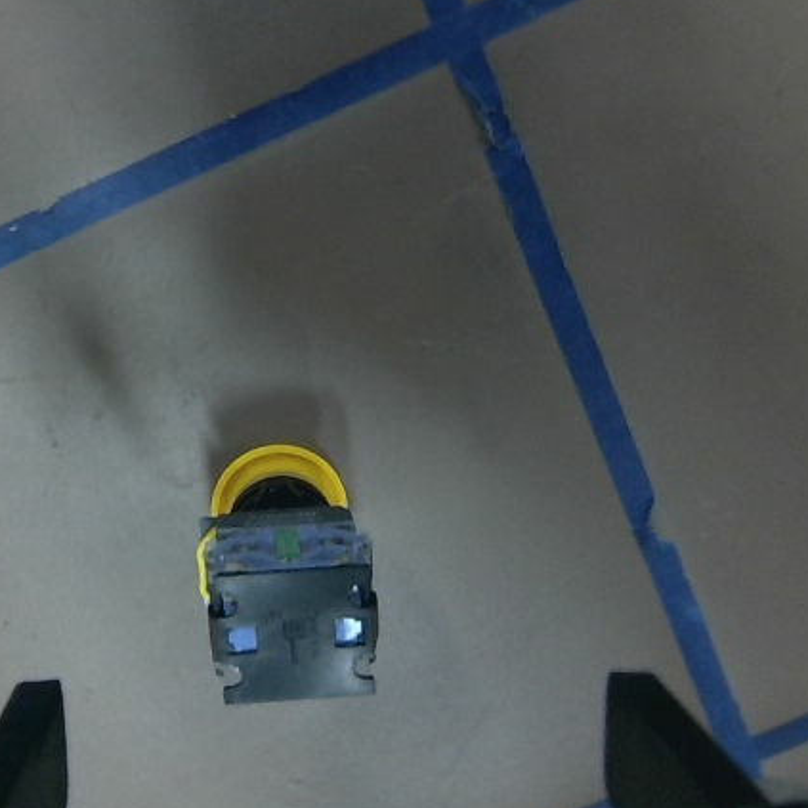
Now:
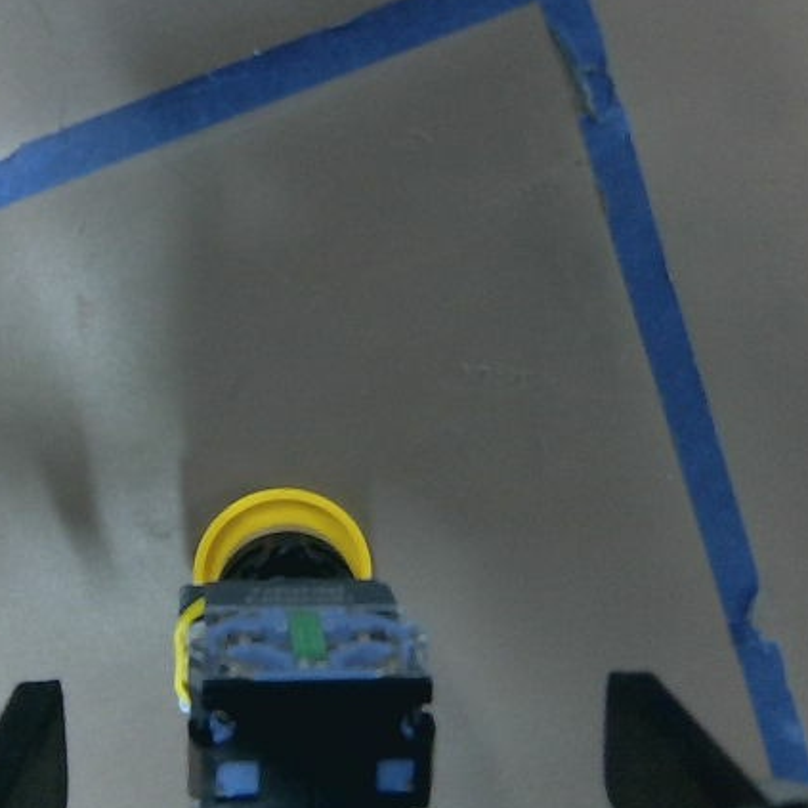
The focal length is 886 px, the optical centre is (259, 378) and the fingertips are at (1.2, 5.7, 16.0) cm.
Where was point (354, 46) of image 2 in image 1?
[307, 106]
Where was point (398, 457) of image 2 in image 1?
[364, 413]
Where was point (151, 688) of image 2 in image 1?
[184, 603]
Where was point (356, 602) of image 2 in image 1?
[324, 521]
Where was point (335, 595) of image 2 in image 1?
[309, 517]
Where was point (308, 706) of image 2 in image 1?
[287, 587]
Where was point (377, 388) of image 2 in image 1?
[344, 362]
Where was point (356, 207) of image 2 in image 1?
[317, 226]
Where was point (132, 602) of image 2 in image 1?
[166, 539]
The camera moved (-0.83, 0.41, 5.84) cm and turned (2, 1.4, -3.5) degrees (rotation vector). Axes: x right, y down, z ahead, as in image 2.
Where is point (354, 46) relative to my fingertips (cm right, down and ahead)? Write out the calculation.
Match in image 1: (307, 106)
Lens distortion: small
Corrected for the turn = (307, 106) rotated by (-2, -1.4, 3.5) degrees = (300, 143)
Disparity in y = 143 - 46 = 97 px
Pixels from centre = 143 - 378 = -235 px
Depth = (focal length * move down - pixels from centre * move ahead) / disparity = (886 * 0.41 - (-235) * 5.84) / 97 = (363.26 - (-1372.4)) / 97 = 1735.66 / 97 = 17.9 cm
Right of the camera = (x - centre x) * depth / focal length = (354 - 259) * 17.9 / 886 = 1.9 cm
Down from the camera = (y - centre y) * depth / focal length = (46 - 378) * 17.9 / 886 = -6.7 cm
Offset = (right, down, depth) - fingertips = (1.9, -6.7, 17.9) - (1.2, 5.7, 16.0) = (0.7, -12.4, 1.9) cm
Would the fingertips close on that exact spot? no
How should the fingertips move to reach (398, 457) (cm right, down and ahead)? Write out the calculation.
Match in image 1: (364, 413)
Lens distortion: small
Corrected for the turn = (364, 413) rotated by (-2, -1.4, 3.5) degrees = (339, 450)
Disparity in x = 339 - 398 = -59 px
Pixels from centre = 339 - 259 = 80 px
Depth = (focal length * move right - pixels from centre * move ahead) / disparity = (886 * (-0.83) - 80 * 5.84) / (-59) = (-735.38 - 467.2) / (-59) = -1202.58 / (-59) = 20.4 cm
Right of the camera = (x - centre x) * depth / focal length = (398 - 259) * 20.4 / 886 = 3.2 cm
Down from the camera = (y - centre y) * depth / focal length = (457 - 378) * 20.4 / 886 = 1.8 cm
Offset = (right, down, depth) - fingertips = (3.2, 1.8, 20.4) - (1.2, 5.7, 16.0) = (2.0, -3.9, 4.4) cm
Would the fingertips close on that exact spot? no
